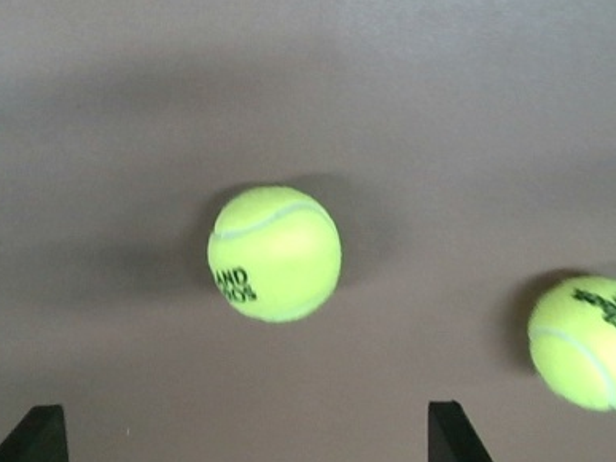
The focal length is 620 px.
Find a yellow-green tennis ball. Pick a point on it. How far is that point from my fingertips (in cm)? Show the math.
Where the fingertips would meet: pixel (248, 415), depth ≈ 16.4 cm
Yellow-green tennis ball: pixel (600, 343), depth ≈ 30.0 cm
Ahead = object depth - fingertip depth = 30.0 - 16.4 = 13.6 cm
Right of the fingertips ≈ 16.4 cm
Down from the fingertips ≈ 1.5 cm
Distance = √(ahead² + right² + down²) = √(13.6² + 16.4² + 1.5²) = 21.4 cm
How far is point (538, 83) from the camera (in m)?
0.323
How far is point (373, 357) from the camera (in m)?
0.367
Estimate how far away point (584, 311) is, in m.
0.308
